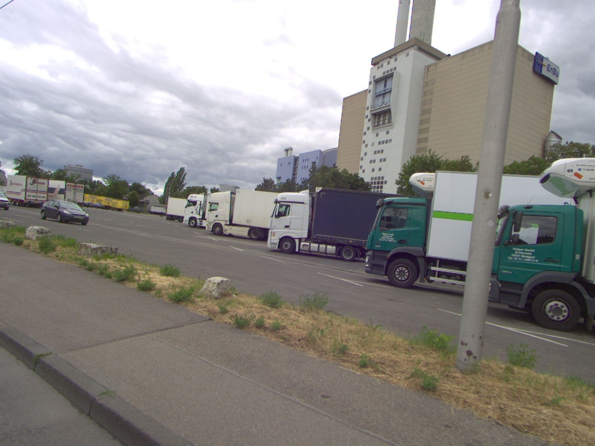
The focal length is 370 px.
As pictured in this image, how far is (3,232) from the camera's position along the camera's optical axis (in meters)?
11.4

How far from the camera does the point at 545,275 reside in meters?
7.99

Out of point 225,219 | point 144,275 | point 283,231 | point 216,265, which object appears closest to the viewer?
point 144,275

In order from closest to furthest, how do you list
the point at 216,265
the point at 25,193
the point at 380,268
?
the point at 216,265 → the point at 380,268 → the point at 25,193

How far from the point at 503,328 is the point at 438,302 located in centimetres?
258

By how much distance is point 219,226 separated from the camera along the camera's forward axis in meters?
32.5

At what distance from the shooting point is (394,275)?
12.6 metres

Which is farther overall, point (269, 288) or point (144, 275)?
point (269, 288)

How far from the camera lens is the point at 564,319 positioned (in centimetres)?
777

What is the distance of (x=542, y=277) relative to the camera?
8.00 metres

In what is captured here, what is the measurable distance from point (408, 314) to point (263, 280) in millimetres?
3925

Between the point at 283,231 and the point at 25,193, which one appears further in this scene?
the point at 25,193

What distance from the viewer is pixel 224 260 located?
13.7 meters

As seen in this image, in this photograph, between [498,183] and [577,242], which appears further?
[577,242]

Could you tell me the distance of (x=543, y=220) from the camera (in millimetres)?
9836

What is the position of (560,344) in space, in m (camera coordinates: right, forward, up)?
(4.61, 6.41, -2.06)

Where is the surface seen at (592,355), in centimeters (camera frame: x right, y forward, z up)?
(477, 589, -206)

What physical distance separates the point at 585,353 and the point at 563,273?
2.42 metres

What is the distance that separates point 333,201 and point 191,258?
10616 mm

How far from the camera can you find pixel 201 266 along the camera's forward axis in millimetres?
10966

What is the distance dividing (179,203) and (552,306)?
62037 mm

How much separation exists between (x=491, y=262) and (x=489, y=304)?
1.36ft

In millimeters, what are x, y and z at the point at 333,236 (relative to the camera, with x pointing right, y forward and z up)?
(2091, 21392, -786)
